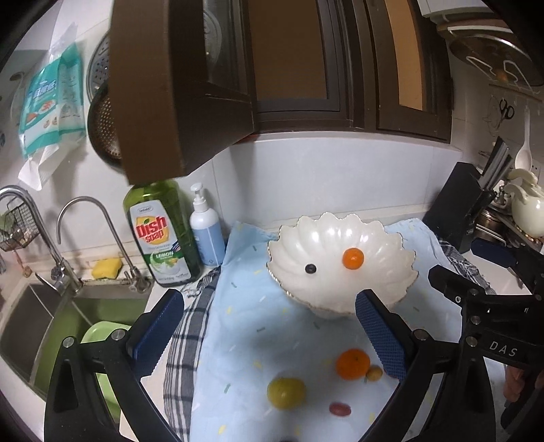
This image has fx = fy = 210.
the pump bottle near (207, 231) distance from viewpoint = 39.3 cm
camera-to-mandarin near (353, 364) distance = 21.5 cm
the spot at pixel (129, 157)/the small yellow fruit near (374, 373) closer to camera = The spot at pixel (129, 157)
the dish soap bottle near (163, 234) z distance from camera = 33.9 cm
